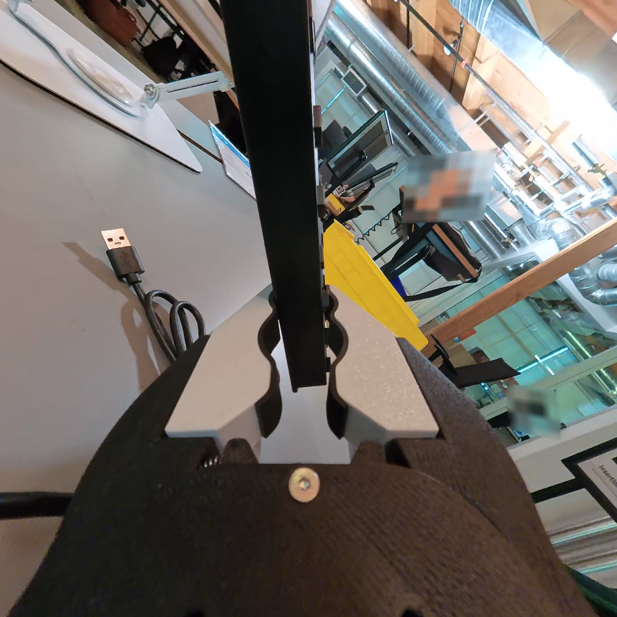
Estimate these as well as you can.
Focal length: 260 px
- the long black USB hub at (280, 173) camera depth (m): 0.08
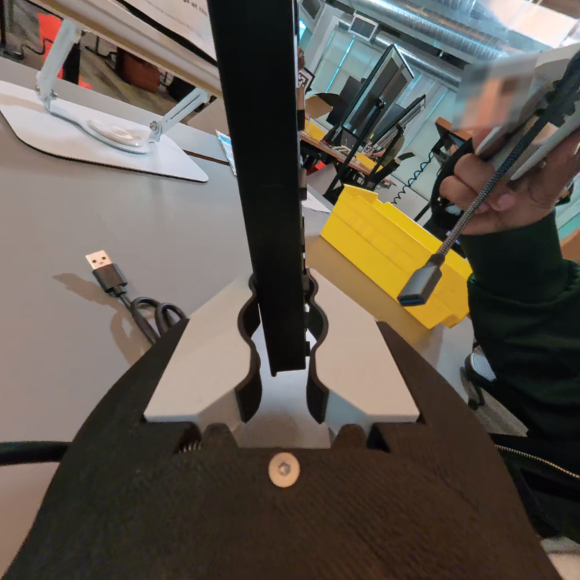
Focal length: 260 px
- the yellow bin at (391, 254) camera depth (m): 0.44
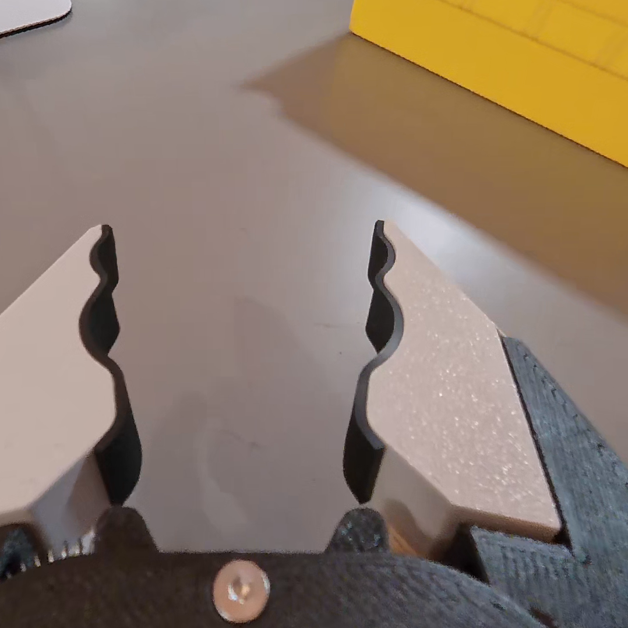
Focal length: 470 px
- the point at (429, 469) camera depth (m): 0.07
